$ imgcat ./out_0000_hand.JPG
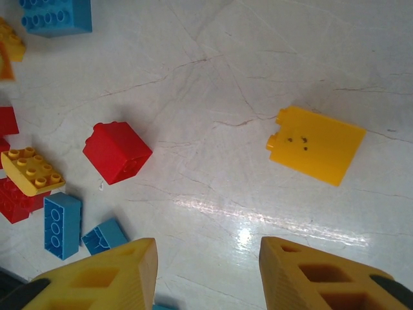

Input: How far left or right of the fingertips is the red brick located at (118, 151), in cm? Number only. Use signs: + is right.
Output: -6.7
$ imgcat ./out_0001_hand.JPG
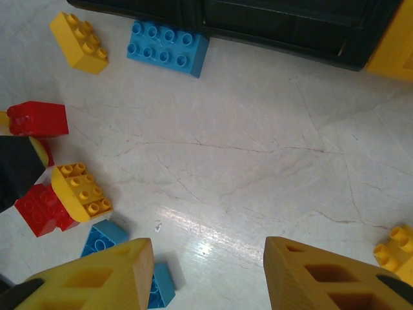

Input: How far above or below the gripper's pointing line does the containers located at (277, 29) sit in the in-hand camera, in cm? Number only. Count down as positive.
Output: -7.4
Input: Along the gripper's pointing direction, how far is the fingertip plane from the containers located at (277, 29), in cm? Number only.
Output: 10.5
